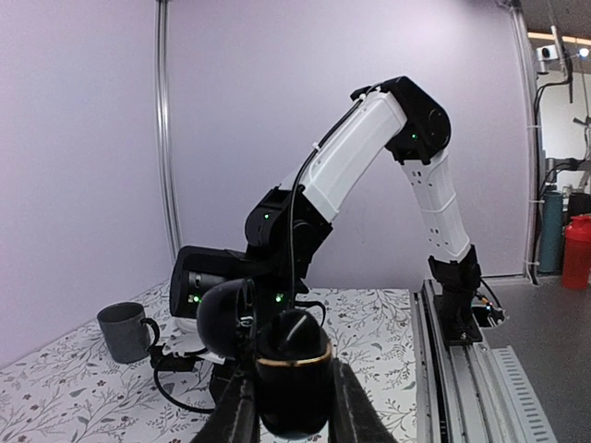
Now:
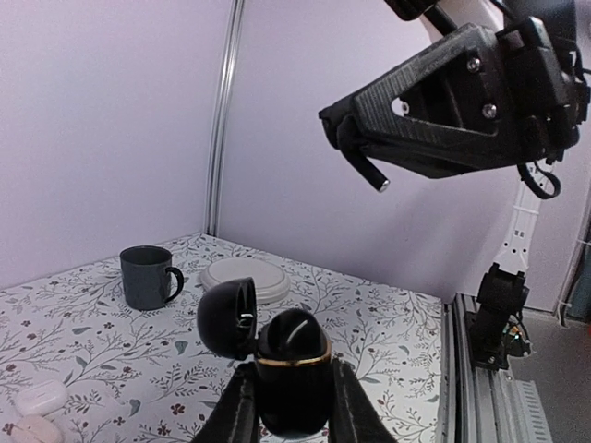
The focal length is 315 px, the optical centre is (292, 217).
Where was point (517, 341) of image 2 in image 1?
[489, 312]
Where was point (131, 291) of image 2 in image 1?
[115, 347]
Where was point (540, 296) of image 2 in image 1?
[509, 262]
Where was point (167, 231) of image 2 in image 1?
[139, 284]
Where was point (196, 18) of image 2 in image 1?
[123, 76]
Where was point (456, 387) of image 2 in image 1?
[434, 369]
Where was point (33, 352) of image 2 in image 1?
[39, 420]
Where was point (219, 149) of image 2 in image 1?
[170, 195]
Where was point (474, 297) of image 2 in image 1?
[438, 281]
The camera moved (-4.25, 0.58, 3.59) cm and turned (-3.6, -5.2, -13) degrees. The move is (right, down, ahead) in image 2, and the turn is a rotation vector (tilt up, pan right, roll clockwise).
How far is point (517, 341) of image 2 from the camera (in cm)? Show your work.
In image 1: (489, 312)
Lens distortion: too large to triangulate
Depth by eye ≈ 46.4 cm
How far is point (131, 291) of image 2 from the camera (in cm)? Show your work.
In image 1: (115, 347)
Lens distortion: too large to triangulate
Depth by eye ≈ 46.0 cm
